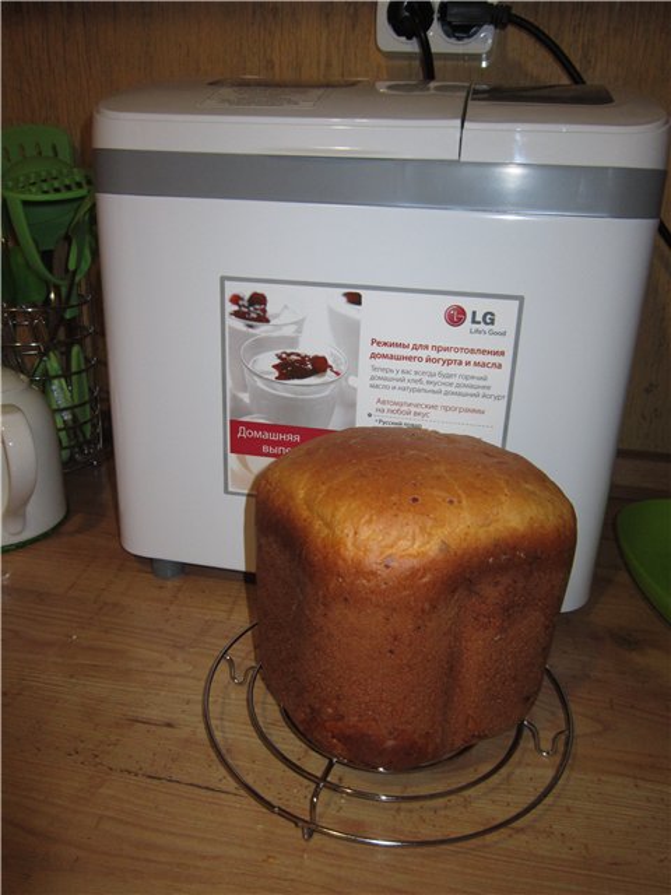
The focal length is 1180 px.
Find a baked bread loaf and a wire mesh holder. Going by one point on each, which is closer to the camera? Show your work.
Baked bread loaf: at (407, 590), depth ≈ 54.1 cm
Wire mesh holder: at (376, 783), depth ≈ 59.6 cm
Depths: 54.1 < 59.6
Closer: baked bread loaf
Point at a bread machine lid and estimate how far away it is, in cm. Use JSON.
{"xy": [287, 118], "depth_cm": 60.8}
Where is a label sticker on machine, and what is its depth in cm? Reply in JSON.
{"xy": [358, 364], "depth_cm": 64.9}
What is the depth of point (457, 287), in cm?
62.1
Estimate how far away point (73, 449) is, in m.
0.875
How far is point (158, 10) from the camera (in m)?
0.824
